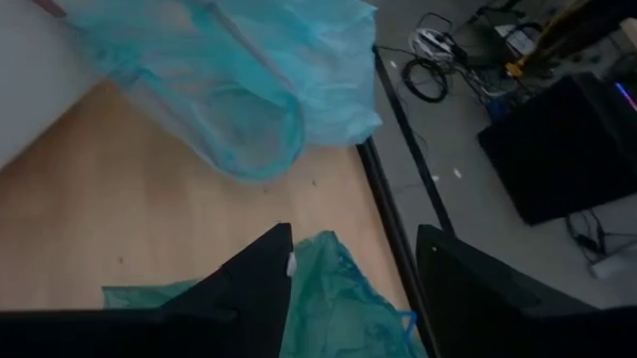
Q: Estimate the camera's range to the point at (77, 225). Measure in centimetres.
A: Around 32.5 centimetres.
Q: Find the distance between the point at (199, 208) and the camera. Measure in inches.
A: Roughly 15.0 inches from the viewpoint.
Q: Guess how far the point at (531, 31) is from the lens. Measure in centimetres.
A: Its depth is about 203.9 centimetres.
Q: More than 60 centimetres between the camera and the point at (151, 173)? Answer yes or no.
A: No
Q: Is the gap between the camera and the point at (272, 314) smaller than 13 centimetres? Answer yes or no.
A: Yes
